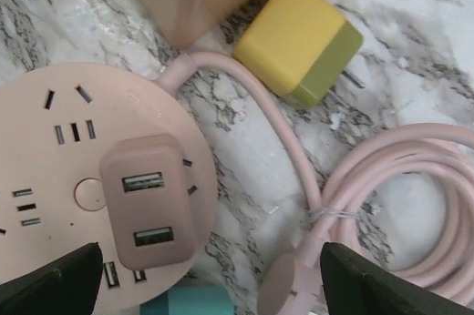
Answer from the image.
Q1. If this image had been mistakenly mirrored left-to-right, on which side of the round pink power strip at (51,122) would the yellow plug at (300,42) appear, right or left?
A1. left

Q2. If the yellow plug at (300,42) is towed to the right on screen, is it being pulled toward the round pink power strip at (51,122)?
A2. no

